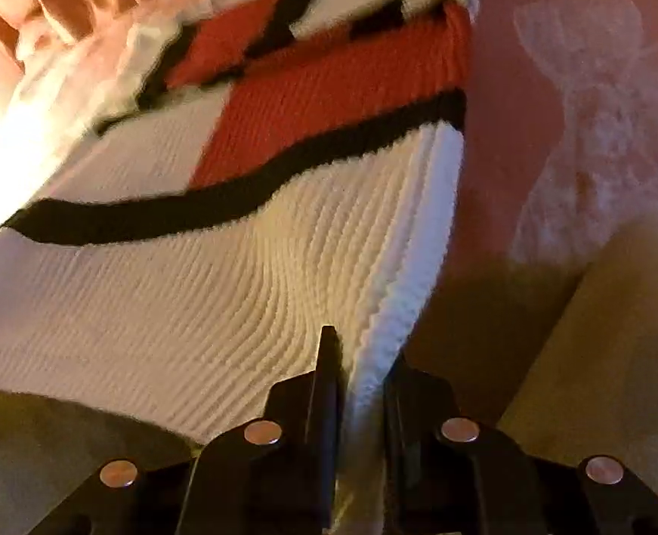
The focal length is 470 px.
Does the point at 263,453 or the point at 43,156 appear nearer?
the point at 263,453

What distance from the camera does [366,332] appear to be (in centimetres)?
11.2

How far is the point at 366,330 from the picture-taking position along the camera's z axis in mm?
112

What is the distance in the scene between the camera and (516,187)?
253 mm

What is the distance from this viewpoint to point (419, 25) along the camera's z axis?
0.32 meters

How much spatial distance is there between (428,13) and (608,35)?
5.61 inches

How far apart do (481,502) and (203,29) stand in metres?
0.53

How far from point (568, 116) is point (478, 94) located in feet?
0.22

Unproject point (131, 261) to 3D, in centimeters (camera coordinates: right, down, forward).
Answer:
(-11.1, -0.2, 24.6)

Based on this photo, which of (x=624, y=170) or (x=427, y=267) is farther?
(x=624, y=170)

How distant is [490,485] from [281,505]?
0.112 feet

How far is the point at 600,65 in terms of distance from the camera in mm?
262

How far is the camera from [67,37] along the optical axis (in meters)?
0.72

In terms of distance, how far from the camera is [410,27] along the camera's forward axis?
321 mm

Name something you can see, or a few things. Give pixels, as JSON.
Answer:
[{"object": "sweater", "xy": [238, 278]}]

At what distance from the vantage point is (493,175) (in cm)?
26.3

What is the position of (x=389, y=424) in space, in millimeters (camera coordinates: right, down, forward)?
(11, 30, 86)

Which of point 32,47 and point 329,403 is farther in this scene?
point 32,47
